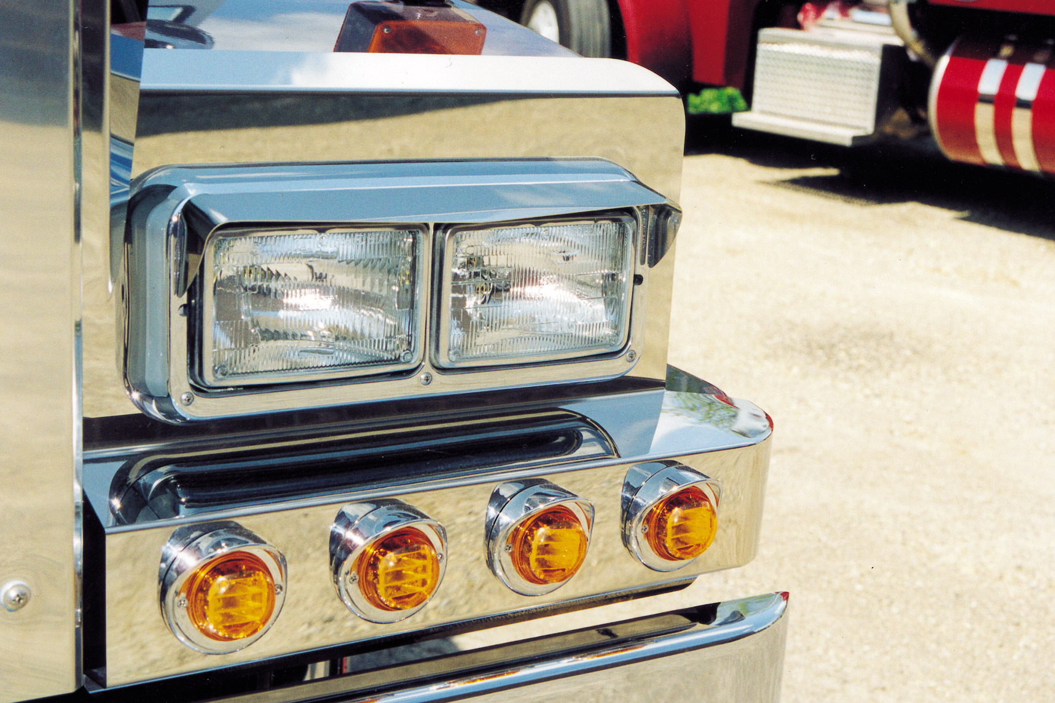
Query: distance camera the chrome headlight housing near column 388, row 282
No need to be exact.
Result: 119 centimetres
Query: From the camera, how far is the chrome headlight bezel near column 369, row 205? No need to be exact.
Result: 115 centimetres
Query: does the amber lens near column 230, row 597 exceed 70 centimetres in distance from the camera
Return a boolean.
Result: true
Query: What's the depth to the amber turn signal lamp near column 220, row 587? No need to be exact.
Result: 112 centimetres
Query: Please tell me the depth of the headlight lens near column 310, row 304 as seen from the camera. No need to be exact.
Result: 118 centimetres
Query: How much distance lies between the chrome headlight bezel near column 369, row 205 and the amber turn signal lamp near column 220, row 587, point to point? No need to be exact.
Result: 27 centimetres
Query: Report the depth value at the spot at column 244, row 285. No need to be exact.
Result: 115 centimetres
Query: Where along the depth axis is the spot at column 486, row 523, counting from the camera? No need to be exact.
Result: 121 centimetres
